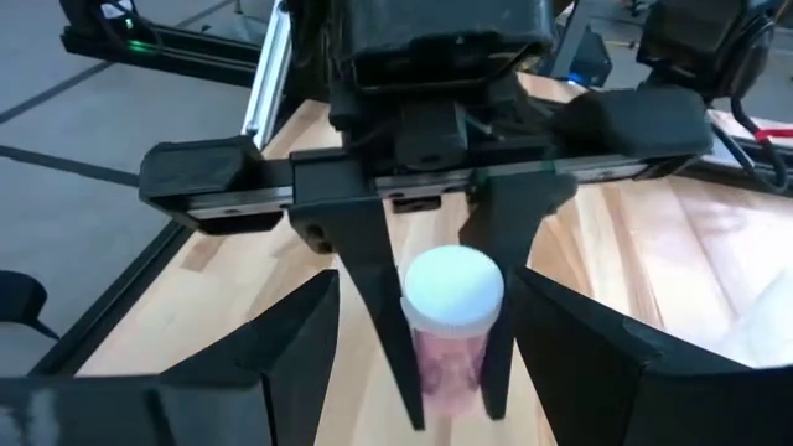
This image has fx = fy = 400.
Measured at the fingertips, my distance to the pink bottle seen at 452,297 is 0.8 centimetres.
